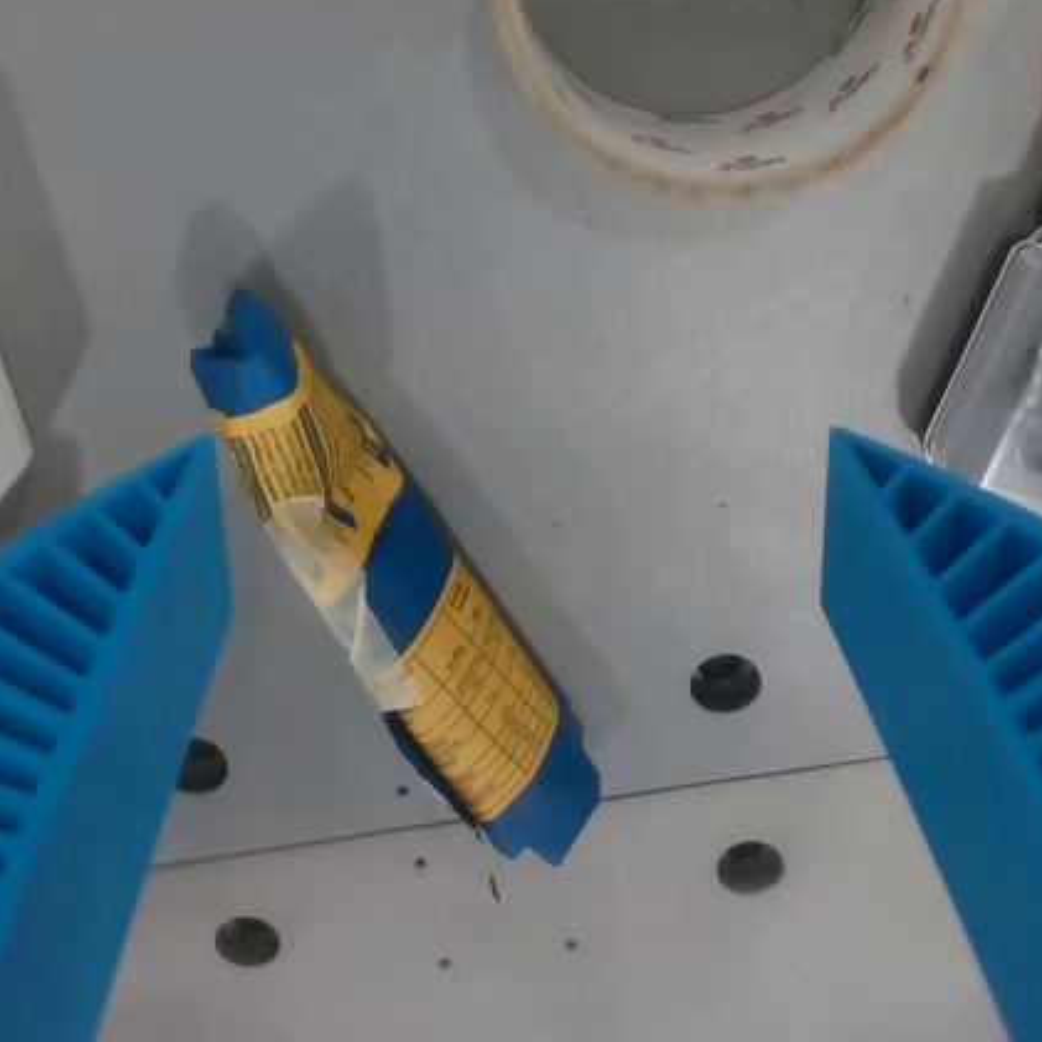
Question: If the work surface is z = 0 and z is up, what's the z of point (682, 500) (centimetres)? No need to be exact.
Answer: 0 cm.

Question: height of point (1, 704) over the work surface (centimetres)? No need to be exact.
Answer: 23 cm.

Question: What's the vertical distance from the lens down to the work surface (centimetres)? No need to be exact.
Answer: 32 cm.

